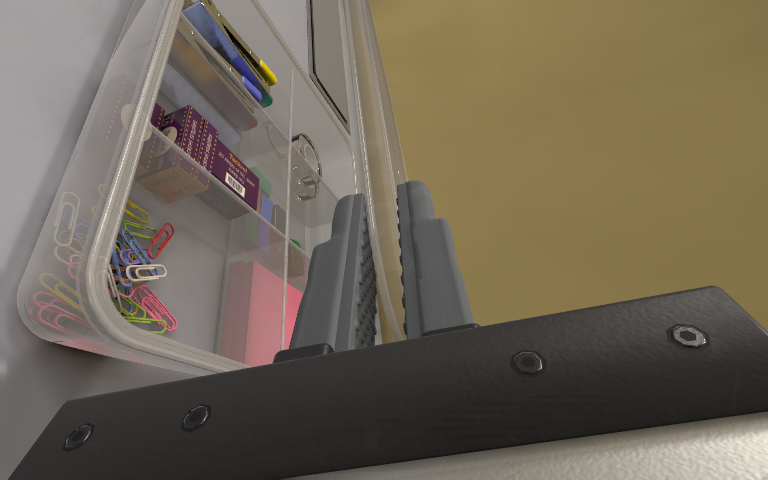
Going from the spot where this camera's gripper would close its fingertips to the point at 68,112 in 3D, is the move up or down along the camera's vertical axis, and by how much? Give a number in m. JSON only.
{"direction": "up", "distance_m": 0.057}

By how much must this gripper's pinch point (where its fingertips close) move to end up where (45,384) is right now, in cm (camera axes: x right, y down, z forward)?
(-14.4, 7.1, 2.3)

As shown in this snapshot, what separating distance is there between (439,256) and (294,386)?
0.05m

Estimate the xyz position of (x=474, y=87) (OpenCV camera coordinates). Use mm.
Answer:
(156, -263, 718)

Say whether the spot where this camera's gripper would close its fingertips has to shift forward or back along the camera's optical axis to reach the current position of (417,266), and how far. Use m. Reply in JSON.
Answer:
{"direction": "back", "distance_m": 0.050}

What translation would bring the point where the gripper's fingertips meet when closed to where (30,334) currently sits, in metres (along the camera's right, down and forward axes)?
(-0.150, 0.050, 0.023)

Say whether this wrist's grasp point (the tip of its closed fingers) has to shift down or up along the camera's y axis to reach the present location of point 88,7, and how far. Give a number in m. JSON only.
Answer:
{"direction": "up", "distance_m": 0.130}

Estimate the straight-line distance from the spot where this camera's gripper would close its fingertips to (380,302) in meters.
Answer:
0.47

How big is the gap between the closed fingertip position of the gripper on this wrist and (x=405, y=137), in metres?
0.60

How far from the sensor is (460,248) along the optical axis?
23.63 inches

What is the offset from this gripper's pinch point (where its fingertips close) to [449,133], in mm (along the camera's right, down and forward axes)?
(109, -168, 543)

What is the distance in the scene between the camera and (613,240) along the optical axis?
0.53m

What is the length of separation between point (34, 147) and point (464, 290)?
220mm

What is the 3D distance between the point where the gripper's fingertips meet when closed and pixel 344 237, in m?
0.03

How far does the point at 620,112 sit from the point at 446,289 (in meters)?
0.63

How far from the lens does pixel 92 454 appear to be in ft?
0.21

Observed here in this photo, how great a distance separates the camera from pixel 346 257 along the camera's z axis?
4.54 inches

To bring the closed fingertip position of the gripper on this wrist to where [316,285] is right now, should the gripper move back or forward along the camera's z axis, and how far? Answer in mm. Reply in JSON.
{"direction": "back", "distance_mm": 45}

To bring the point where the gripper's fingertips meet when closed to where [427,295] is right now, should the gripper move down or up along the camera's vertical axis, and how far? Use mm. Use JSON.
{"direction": "down", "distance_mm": 23}

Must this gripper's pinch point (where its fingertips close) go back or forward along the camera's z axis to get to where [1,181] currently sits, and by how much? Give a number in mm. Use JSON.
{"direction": "forward", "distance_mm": 28}
